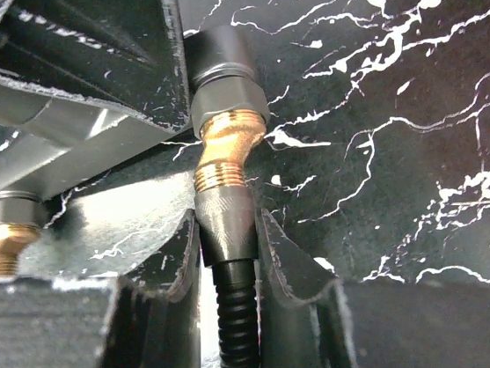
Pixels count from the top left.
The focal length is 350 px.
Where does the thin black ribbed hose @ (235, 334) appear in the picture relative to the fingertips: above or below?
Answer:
below
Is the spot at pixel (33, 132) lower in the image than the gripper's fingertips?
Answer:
no
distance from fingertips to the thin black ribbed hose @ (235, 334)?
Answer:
approx 52 mm
